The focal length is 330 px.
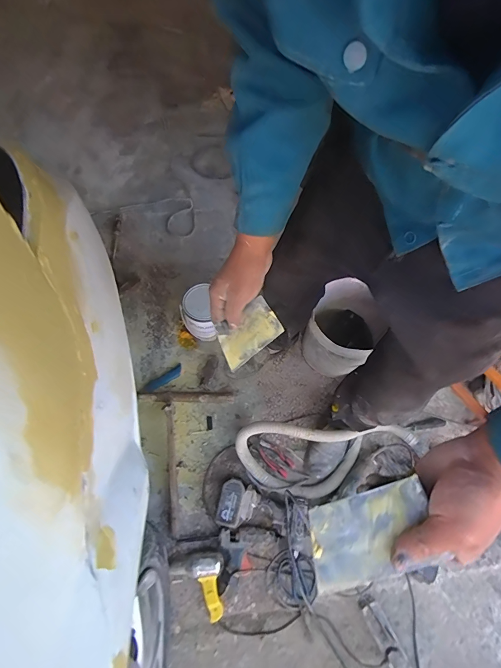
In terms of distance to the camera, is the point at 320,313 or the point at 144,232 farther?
the point at 144,232

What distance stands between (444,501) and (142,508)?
0.457 meters

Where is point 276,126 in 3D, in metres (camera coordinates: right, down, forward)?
(0.030, -0.238, 0.383)

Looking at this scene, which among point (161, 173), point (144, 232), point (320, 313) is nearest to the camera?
point (320, 313)

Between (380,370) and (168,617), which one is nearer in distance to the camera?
(380,370)

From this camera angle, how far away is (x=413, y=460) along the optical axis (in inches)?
40.68

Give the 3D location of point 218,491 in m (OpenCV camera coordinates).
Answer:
(-0.098, 0.474, 1.008)

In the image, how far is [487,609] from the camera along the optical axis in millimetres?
907

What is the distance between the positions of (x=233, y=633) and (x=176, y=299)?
1043mm

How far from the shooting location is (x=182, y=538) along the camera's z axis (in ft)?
3.106

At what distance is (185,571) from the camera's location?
34.82 inches

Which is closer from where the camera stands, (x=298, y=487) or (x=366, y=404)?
(x=366, y=404)

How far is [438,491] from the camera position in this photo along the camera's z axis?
1.029 feet

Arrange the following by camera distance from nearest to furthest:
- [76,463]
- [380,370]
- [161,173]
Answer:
[76,463], [380,370], [161,173]

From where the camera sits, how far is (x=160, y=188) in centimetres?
154.6

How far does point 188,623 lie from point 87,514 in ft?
2.294

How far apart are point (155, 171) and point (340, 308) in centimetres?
111.5

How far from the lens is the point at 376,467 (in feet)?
3.396

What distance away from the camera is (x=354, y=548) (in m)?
0.329

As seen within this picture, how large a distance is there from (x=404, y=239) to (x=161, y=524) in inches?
37.98

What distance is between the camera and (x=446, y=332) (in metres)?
0.492

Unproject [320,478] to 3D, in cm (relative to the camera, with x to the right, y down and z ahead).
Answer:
(21.0, 43.5, 100.4)

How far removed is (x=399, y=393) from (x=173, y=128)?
1748mm
